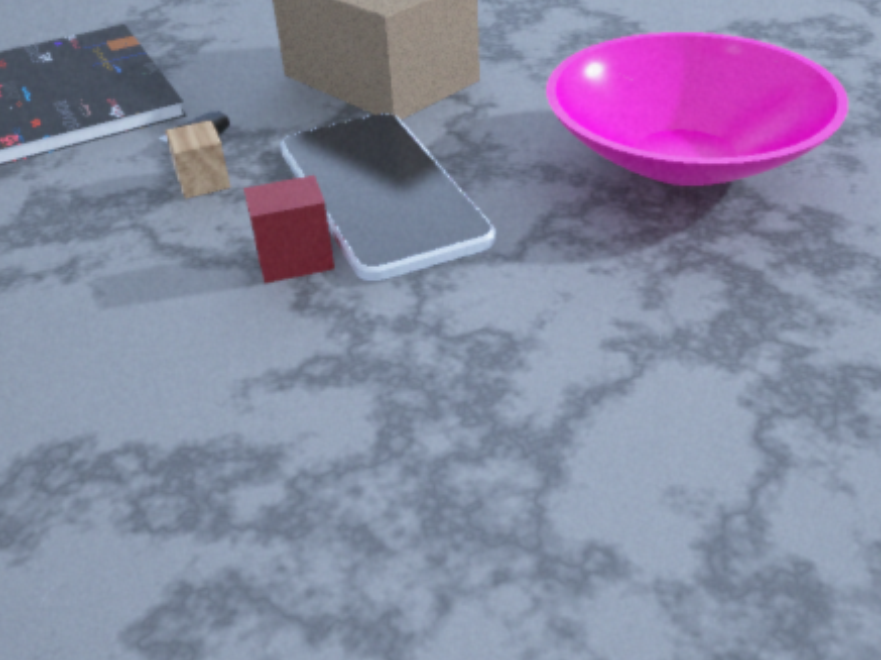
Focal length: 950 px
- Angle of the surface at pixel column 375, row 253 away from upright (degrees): 90
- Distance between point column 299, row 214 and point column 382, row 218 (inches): 2.0
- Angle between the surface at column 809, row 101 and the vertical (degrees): 44
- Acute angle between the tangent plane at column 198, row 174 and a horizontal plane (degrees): 90
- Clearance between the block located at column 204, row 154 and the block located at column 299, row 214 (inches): 2.6
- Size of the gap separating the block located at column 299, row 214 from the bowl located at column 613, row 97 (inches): 4.8
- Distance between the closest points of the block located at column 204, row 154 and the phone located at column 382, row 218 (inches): 1.3
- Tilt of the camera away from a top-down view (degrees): 50
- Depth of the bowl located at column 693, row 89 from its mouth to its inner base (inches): 1.4
